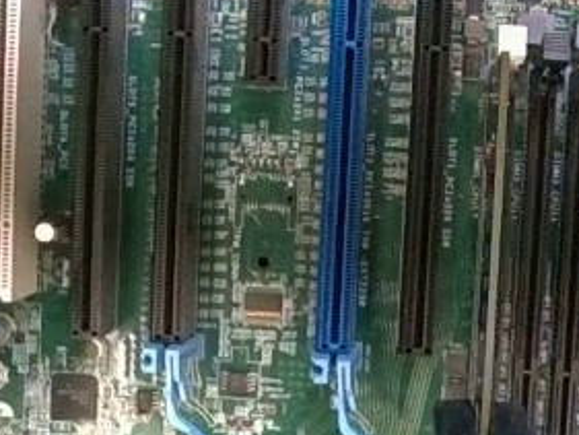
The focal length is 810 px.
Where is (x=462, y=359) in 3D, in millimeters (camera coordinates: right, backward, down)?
(44, -204, 36)

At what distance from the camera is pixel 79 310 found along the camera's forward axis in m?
0.21

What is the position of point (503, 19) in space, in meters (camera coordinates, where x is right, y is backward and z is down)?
(0.054, -0.197, -0.050)

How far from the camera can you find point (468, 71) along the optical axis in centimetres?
19.9

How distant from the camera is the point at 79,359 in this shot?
0.22 metres

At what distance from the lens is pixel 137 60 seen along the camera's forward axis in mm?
210

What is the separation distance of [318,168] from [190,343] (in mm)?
53

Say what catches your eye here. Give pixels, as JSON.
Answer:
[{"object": "ram", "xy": [491, 233]}]

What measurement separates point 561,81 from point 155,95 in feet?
0.33

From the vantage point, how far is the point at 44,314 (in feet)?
0.71

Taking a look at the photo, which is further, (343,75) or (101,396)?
(101,396)

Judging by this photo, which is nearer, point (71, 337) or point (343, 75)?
point (343, 75)

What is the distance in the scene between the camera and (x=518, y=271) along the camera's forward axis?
199 mm

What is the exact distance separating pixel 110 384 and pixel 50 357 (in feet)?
0.05

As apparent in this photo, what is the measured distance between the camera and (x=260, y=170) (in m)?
0.21

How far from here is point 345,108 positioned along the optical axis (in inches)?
7.65

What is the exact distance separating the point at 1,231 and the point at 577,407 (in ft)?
0.48

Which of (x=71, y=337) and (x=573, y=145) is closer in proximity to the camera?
(x=573, y=145)
